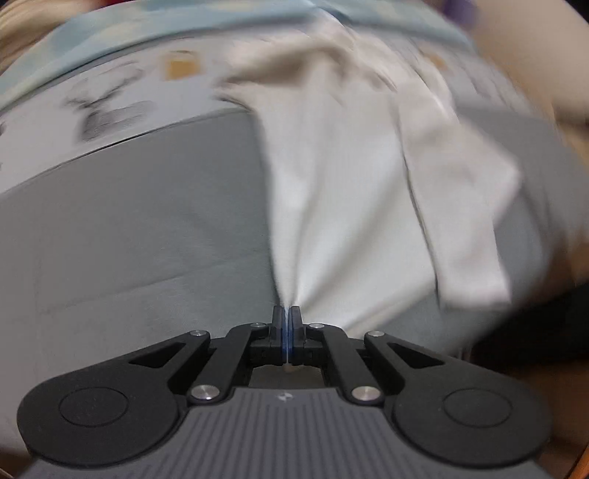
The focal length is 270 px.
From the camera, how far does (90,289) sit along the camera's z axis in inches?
7.48

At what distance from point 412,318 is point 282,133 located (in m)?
0.210

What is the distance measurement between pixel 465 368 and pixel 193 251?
0.677 feet

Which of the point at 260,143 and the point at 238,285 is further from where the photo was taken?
the point at 260,143

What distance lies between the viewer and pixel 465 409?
0.047 m

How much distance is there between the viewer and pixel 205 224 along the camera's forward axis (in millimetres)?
230

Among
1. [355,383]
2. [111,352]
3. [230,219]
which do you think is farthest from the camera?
[230,219]

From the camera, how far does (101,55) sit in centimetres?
37.0

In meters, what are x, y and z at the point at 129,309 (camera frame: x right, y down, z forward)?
(-0.128, 0.049, 0.189)

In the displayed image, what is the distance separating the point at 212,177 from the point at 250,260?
0.096m

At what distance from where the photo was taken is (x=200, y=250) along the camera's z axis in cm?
22.0

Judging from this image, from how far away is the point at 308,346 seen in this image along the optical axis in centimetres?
10.0

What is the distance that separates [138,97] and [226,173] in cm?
21.4

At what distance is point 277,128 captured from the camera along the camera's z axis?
26.6cm

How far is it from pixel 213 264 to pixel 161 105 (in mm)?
242

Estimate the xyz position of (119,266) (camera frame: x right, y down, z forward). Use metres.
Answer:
(-0.147, 0.016, 0.203)

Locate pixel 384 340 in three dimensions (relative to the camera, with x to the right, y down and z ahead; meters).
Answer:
(0.034, 0.033, 0.090)

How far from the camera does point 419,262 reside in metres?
0.207

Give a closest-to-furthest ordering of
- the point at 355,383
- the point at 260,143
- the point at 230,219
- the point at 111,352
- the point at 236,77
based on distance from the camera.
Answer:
1. the point at 355,383
2. the point at 111,352
3. the point at 230,219
4. the point at 260,143
5. the point at 236,77

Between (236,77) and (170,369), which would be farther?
(236,77)

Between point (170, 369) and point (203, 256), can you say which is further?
point (203, 256)

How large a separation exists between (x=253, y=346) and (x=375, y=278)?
0.409ft

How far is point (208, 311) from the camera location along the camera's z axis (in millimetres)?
199
